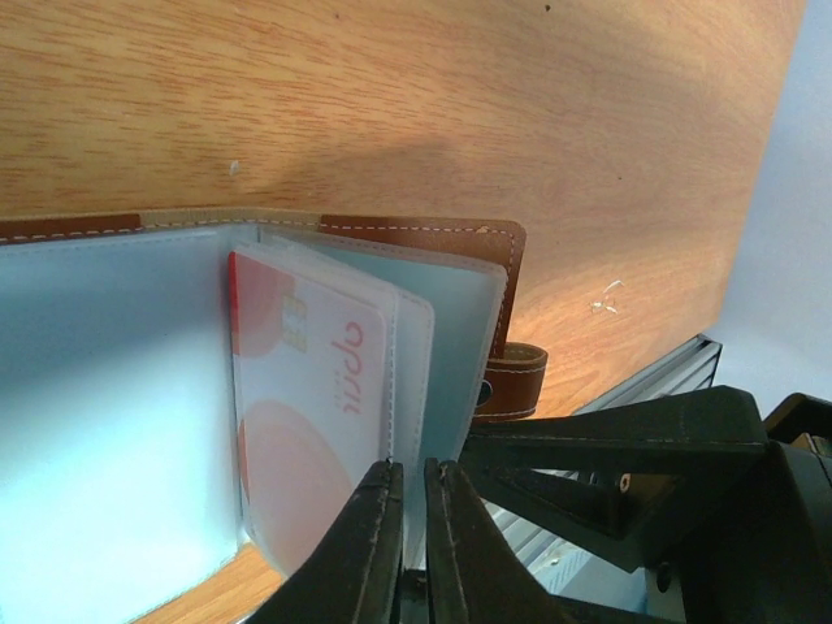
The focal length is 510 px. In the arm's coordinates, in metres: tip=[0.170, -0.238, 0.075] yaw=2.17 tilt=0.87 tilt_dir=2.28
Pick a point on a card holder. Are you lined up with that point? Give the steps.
Card holder: pixel (139, 501)
Spot straight below the gripper: (346, 446)
Error right in the image ≈ -0.030 m
Error up in the image ≈ -0.019 m
Image right, in the arm's axes = (cos(yaw), sin(yaw)) = (cos(2.17), sin(2.17)) = (-0.564, 0.826)
Image up, in the arm's axes = (-sin(yaw), cos(yaw)) = (-0.826, -0.564)
Move = error right · image right + error up · image up = -0.030 · (-0.564, 0.826) + (-0.019) · (-0.826, -0.564) = (0.033, -0.014) m
New position = tip + move = (0.170, -0.238) + (0.033, -0.014) = (0.203, -0.252) m
Length of the move = √(0.033² + (-0.014)²) = 0.036 m
Lined up (within 0.02 m)? 0.036 ≥ 0.02, so no
